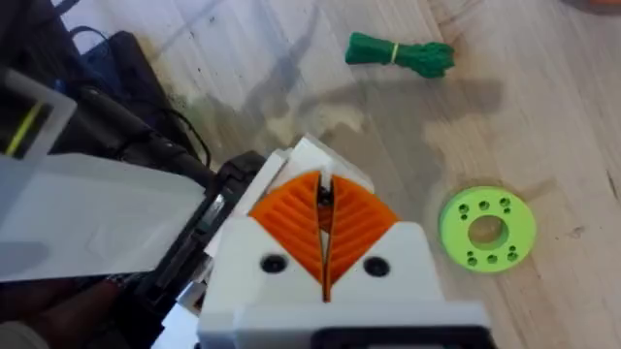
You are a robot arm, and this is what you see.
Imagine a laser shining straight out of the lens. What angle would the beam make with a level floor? roughly 73 deg
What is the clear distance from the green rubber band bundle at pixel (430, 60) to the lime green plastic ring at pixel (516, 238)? roughly 111 mm
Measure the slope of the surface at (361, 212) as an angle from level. roughly 77 deg
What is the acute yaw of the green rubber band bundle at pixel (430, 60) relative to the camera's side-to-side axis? roughly 8 deg
